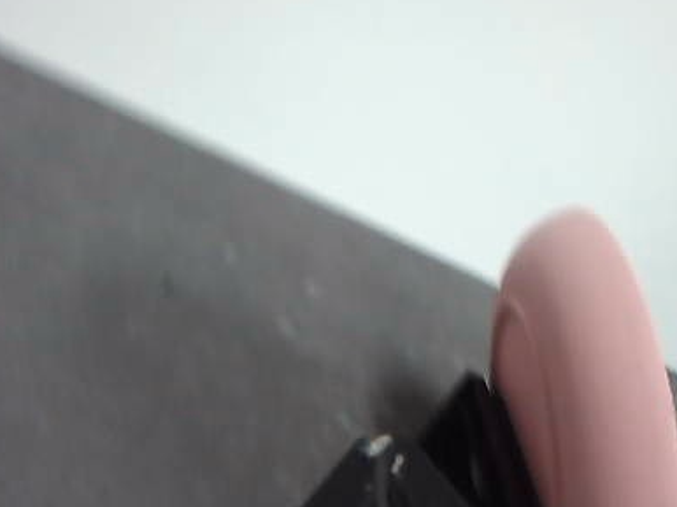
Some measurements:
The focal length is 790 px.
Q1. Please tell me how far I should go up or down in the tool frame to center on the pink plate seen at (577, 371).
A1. 2.2 inches down

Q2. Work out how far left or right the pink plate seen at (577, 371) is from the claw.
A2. 2.5 inches right

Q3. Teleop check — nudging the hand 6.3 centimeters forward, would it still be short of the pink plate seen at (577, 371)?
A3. Yes

